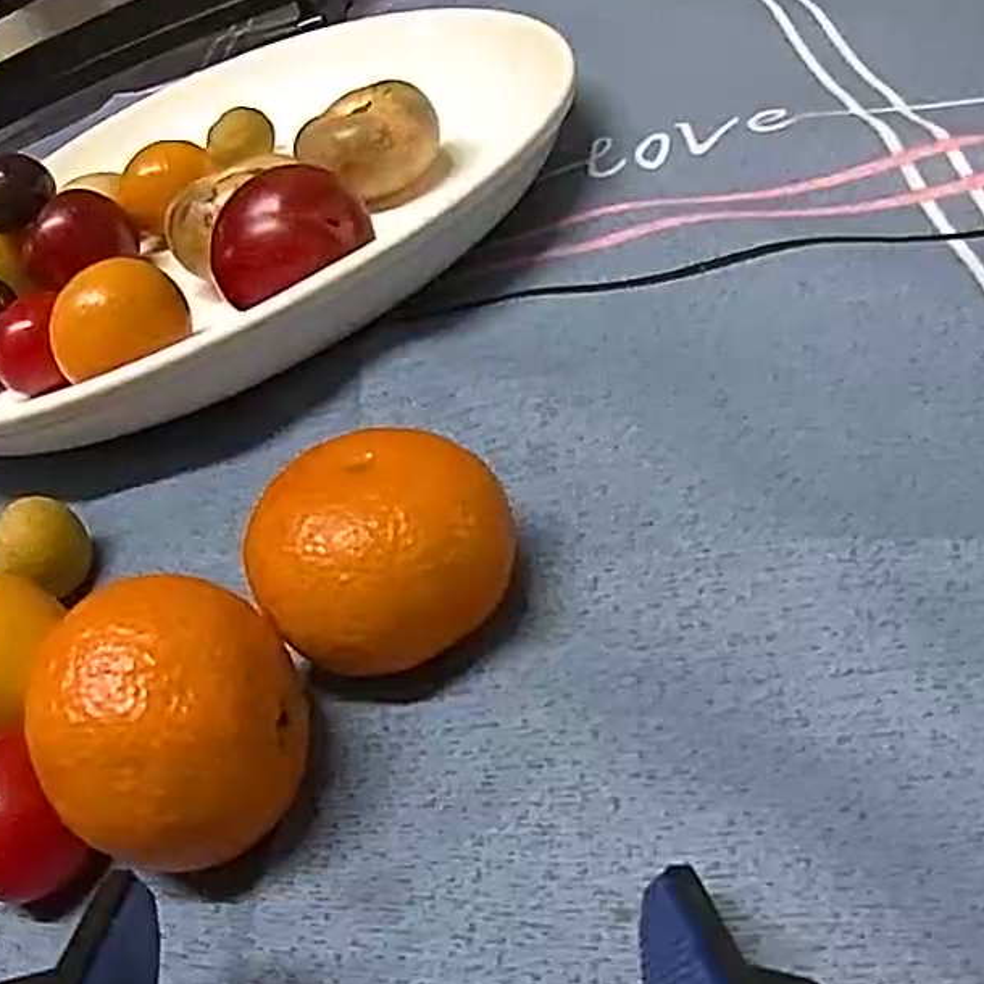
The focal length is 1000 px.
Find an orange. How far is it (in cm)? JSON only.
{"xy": [162, 700], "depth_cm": 13.5}
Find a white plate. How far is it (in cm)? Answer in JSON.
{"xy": [494, 75], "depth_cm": 29.2}
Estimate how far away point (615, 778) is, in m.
0.142
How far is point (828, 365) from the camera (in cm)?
18.0
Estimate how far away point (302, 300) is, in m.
0.206
